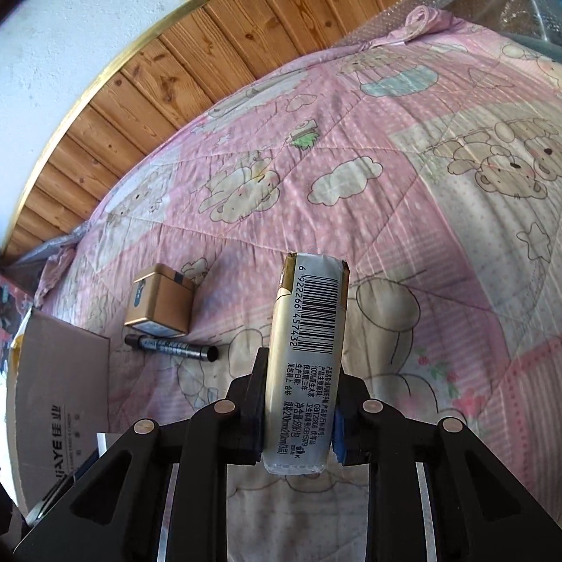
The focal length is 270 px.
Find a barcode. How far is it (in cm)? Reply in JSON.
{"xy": [320, 291], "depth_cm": 8.8}
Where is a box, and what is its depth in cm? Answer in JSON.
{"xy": [159, 305], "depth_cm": 19.7}
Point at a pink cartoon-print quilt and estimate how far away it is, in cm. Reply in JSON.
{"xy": [471, 178], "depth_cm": 15.9}
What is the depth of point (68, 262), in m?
0.504
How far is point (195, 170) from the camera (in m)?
0.344
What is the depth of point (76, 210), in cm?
49.5
